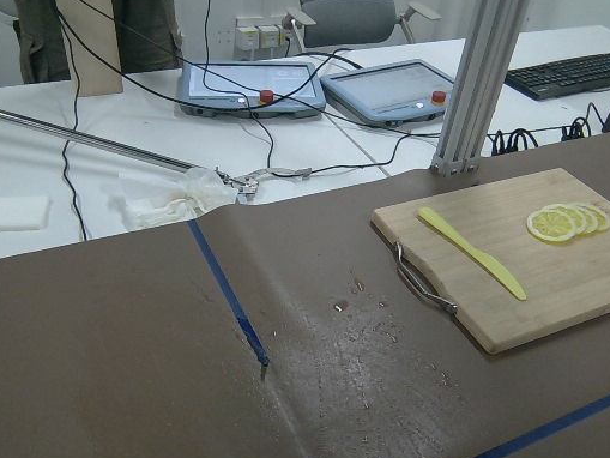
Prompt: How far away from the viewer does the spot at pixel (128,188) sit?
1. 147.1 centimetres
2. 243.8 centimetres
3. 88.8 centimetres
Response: 3.

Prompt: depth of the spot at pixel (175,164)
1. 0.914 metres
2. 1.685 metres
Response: 1.

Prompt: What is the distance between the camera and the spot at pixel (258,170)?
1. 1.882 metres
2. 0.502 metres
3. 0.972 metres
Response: 3.

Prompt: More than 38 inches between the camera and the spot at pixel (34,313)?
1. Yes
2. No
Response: 2.

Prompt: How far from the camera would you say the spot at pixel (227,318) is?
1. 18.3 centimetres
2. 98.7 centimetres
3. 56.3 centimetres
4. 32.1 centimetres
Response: 3.

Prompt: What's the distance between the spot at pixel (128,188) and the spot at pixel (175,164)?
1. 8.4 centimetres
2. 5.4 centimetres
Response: 1.

